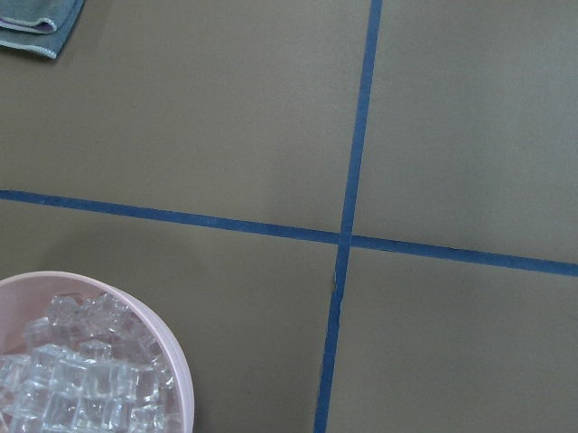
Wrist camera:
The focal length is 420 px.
Q1. Measure the straight-line distance from the point at (477, 247) to the point at (236, 346). (Unit: inches) Format: JSON
A1. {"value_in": 8.7}

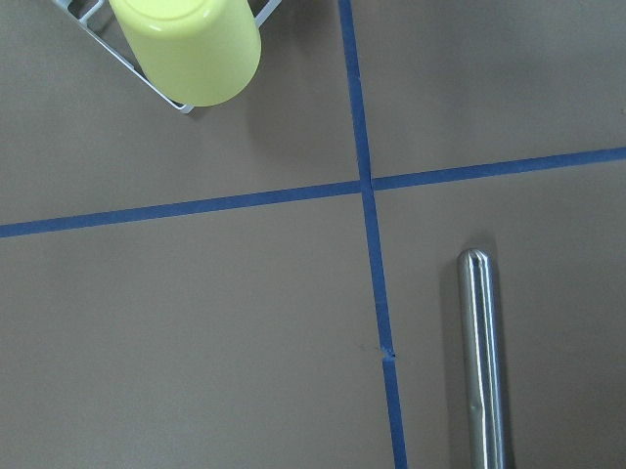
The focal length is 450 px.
Q2. Measure the straight-line distance from the point at (413, 359) to the point at (5, 362). (Unit: inches) Format: JSON
A2. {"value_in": 13.0}

